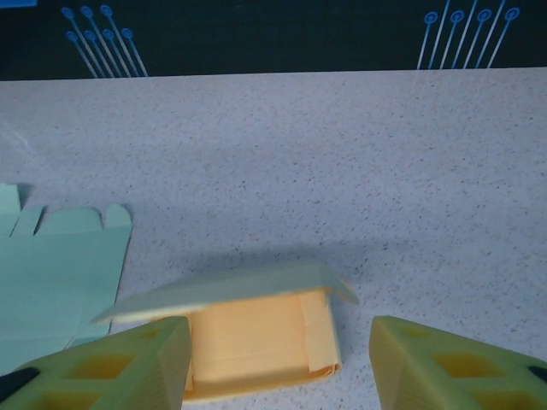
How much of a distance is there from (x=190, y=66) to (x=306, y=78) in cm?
21.8

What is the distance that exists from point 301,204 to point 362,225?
0.271ft

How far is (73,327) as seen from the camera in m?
0.378

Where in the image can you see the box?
(256, 342)

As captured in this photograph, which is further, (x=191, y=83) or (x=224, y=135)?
(x=191, y=83)

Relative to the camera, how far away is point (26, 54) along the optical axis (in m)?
0.645

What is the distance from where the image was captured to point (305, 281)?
221 millimetres

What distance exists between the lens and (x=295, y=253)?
0.400 metres

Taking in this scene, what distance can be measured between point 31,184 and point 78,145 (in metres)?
0.094

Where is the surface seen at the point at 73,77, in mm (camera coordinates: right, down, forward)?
(-412, -268, 676)

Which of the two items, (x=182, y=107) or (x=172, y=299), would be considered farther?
(x=182, y=107)

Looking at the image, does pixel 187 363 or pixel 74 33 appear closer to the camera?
pixel 187 363

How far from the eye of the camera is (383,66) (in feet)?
1.868

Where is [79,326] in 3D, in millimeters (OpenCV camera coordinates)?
(-223, 135, 378)

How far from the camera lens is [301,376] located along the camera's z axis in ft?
1.048

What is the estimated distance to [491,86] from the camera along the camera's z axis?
52.3cm

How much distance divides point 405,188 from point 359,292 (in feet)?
0.516

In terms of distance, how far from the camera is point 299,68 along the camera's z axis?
594 mm
